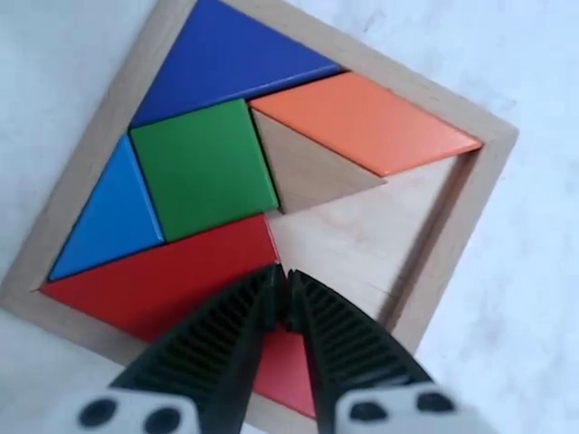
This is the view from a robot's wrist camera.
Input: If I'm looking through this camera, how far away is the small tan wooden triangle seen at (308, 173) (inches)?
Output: 5.4 inches
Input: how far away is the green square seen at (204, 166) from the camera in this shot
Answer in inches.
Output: 5.3 inches
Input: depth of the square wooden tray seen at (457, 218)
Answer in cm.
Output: 14.3 centimeters
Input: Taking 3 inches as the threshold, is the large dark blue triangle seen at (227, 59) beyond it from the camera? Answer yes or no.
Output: yes
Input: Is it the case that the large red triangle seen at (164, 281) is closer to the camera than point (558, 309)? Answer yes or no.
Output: yes
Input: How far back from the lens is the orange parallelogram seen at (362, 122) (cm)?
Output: 14.2 centimeters
